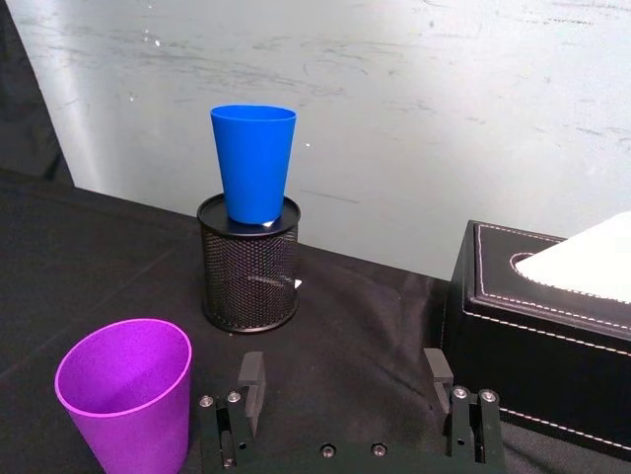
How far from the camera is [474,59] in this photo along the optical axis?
54.5 centimetres

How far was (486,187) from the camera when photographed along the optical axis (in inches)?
24.19

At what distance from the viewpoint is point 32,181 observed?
1.878 feet

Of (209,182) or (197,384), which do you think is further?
(209,182)

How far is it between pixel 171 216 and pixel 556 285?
436mm

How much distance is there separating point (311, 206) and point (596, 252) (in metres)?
0.540

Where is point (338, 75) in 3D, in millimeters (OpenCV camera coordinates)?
(39, -262, 626)

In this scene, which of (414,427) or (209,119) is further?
(209,119)

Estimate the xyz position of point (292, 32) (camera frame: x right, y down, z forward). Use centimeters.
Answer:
(-3.6, -33.3, 62.6)

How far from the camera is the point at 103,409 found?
0.222m

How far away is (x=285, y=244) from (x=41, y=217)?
0.365 meters

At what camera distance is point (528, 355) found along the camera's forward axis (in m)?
0.237

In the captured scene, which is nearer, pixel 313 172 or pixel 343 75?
pixel 343 75

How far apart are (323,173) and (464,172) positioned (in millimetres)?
242

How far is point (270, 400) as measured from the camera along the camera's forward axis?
10.81 inches

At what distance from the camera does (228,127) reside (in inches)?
10.40

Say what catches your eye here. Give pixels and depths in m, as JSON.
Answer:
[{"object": "blue cup", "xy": [254, 164], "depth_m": 0.275}, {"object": "purple cup", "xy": [126, 399], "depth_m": 0.238}]

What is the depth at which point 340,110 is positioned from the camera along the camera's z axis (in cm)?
65.0
